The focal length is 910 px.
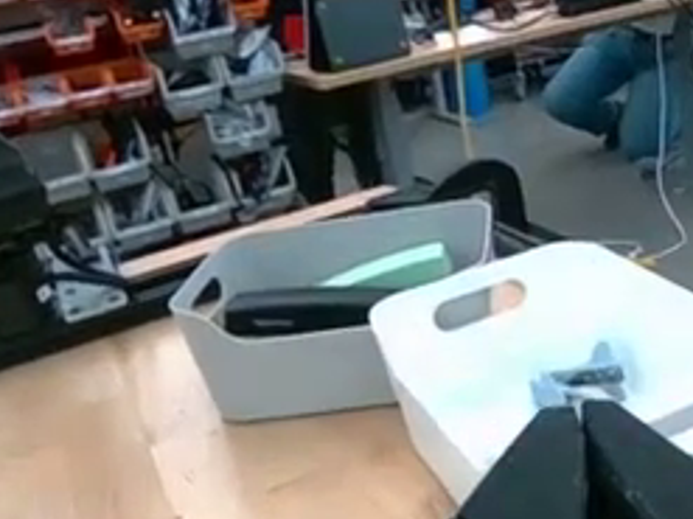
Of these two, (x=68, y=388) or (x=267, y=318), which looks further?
(x=68, y=388)

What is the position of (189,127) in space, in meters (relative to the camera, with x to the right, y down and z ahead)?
(-0.383, -0.331, 2.395)

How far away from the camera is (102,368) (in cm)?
70.5

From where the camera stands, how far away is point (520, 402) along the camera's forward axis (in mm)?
505

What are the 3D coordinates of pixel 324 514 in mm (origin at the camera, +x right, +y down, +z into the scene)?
(-10, 130, 466)

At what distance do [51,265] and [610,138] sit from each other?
299.2cm

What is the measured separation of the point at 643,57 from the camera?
3092mm

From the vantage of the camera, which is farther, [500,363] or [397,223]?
[397,223]

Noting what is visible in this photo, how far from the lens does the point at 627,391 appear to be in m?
0.481

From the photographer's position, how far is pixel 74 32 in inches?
88.97

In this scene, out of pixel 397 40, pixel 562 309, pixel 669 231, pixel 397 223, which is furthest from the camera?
pixel 669 231

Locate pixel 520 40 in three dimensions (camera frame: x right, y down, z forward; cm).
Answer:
(47.8, -59.5, 245.4)

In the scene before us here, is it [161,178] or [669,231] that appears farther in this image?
[669,231]

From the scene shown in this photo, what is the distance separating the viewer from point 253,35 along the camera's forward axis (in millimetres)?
2322

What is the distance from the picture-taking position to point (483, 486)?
3.14 inches

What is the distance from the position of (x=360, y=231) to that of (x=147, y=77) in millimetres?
1772

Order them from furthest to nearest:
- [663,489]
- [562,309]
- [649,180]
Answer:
[649,180], [562,309], [663,489]

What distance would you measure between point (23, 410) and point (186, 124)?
70.10 inches

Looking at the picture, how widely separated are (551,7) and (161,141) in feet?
4.017

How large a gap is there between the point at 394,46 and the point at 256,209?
554 millimetres

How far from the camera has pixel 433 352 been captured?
0.501 meters

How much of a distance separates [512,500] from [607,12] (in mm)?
2676

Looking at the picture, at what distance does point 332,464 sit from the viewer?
1.664ft
